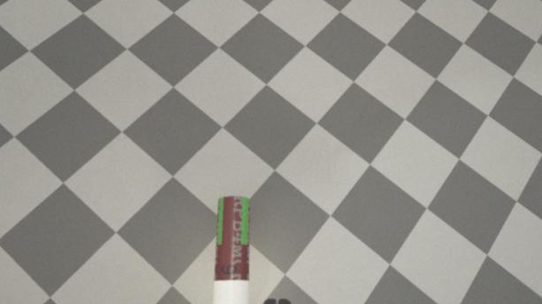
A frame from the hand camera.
- At what distance from the camera does the battery seen at column 232, row 255 appear (millimeters)? Roughly is fine. Leave out the unit.
= 186
- distance camera the surface at column 515, row 198
(Unit: millimeters) Roughly is fine. Leave out the unit.
= 231
- I'd like the distance from the camera to the surface at column 475, row 216. (Unit: millimeters) Roughly is fine. Leave out the unit.
= 224
- How far into the scene is the surface at column 113, row 82, counting from the camera (millimeters)? Roughly is fine. Leave out the unit.
= 237
- Are the camera and the surface at column 505, row 46 less than 500 millimetres apart? Yes or no?
= yes
- Of the surface at column 432, row 204 and the surface at column 370, row 62, which has the smaller depth?
= surface at column 432, row 204
- Give me the depth of the surface at column 247, row 16. (Unit: millimeters) Roughly is fine. Leave out the unit.
= 266
